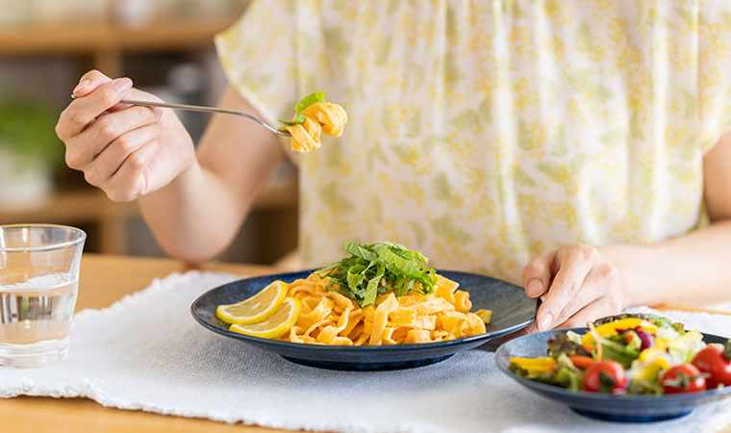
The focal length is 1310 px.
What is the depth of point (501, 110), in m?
1.21
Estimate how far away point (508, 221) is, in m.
1.21
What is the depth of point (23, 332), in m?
0.91
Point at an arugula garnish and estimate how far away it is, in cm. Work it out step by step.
Location: (379, 272)
Edge pixels: (316, 273), (434, 270)
Size in the image = sqrt((434 - 316)^2 + (273 - 270)^2) = 118 px
True size ≈ 8.4 cm
Depth = focal length * true size / size in the image = 1310 * 8.4 / 118 = 93.3 cm
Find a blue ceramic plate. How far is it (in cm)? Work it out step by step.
Location: (378, 357)
Edge pixels: (199, 322), (534, 317)
Size in the image = sqrt((534 - 199)^2 + (322 - 317)^2) = 335 px
True size ≈ 23.6 cm
Depth = focal length * true size / size in the image = 1310 * 23.6 / 335 = 92.3 cm
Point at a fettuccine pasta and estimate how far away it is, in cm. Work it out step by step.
Location: (382, 316)
Edge pixels: (299, 316), (488, 316)
Size in the image = 488 - 299 = 189 px
True size ≈ 13.1 cm
Depth = focal length * true size / size in the image = 1310 * 13.1 / 189 = 90.8 cm
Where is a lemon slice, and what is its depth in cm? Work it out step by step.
Location: (255, 305)
Edge pixels: (221, 319), (289, 290)
Size in the image = sqrt((289 - 221)^2 + (319 - 290)^2) = 74 px
True size ≈ 5.4 cm
Depth = focal length * true size / size in the image = 1310 * 5.4 / 74 = 95.6 cm
